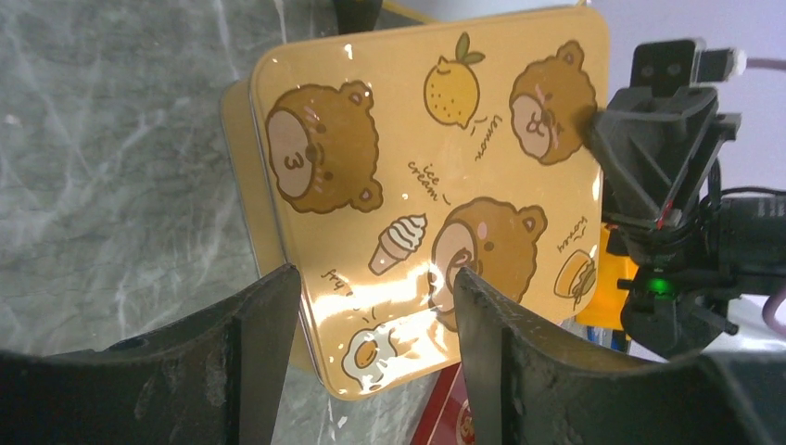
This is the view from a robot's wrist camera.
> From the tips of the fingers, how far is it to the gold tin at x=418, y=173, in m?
About 0.055 m.
